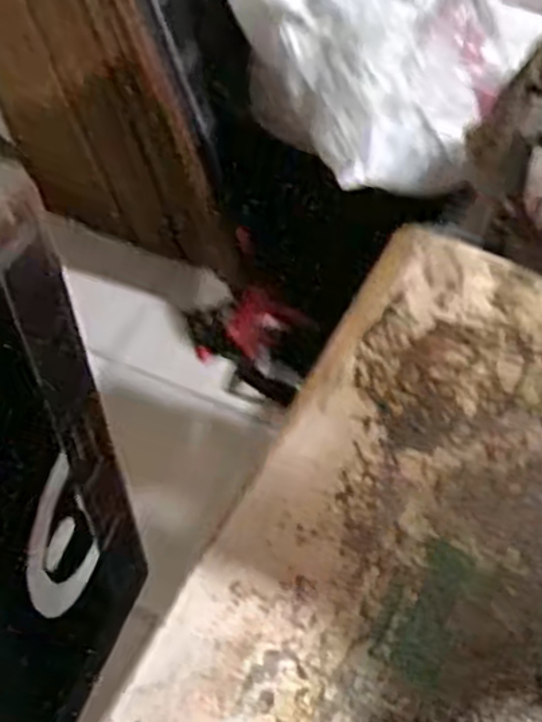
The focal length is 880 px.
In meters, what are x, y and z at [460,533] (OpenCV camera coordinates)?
(0.156, 0.141, 0.709)

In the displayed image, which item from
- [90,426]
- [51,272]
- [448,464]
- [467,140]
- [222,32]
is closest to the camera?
[448,464]

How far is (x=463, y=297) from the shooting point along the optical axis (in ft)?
2.720

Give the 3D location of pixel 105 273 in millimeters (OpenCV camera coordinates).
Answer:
(-290, -146, 1658)

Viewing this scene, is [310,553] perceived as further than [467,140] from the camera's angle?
No

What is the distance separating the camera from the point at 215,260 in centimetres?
158.1

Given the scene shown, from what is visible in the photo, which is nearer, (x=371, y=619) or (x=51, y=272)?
(x=371, y=619)

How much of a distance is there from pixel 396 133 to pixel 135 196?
1.901ft

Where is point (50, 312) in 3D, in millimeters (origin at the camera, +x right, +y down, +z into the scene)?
(-211, -42, 903)

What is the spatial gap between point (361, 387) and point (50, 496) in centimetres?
36.5

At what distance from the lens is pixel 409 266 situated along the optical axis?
2.785 ft

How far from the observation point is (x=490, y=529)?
27.96 inches

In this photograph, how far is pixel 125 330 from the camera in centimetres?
163.2

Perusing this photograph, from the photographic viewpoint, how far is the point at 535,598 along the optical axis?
67.4cm

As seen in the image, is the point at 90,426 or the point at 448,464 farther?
the point at 90,426

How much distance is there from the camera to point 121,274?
1.665m

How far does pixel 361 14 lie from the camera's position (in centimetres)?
112.9

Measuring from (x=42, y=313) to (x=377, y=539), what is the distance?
1.307 feet

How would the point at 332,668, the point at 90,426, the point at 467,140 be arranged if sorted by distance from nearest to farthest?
the point at 332,668 < the point at 90,426 < the point at 467,140

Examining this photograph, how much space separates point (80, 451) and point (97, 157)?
75.7 centimetres

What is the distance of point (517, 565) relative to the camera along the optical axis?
0.690 meters

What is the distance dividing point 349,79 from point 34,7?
1.737 feet

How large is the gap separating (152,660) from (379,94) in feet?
2.529
